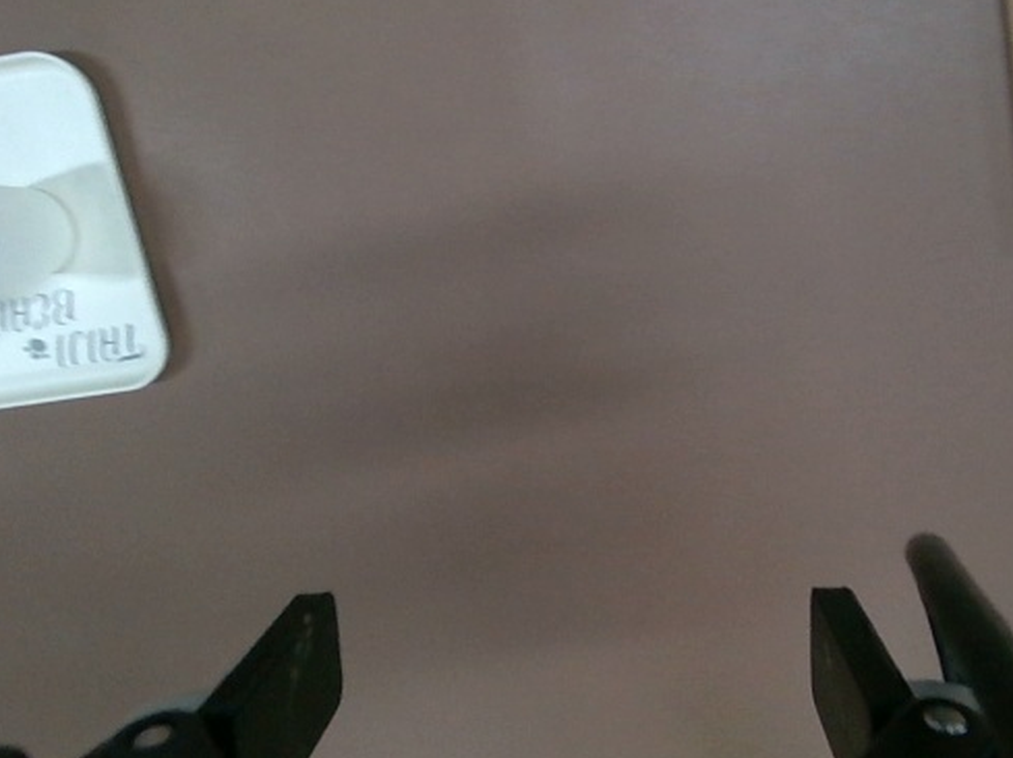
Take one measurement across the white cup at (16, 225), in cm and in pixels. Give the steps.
Real span: about 7.2 cm
Endpoints: (16, 187), (16, 295)
Apparent span = 295 - 187 = 108 px
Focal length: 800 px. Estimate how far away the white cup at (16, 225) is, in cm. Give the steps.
Depth = focal length * real span / apparent span = 800 * 7.2 / 108 = 53.3 cm
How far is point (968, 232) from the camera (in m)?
0.50
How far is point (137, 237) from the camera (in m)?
0.52
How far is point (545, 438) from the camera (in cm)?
54.3
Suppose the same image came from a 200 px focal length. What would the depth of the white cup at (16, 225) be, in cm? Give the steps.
Depth = focal length * real span / apparent span = 200 * 7.2 / 108 = 13.3 cm
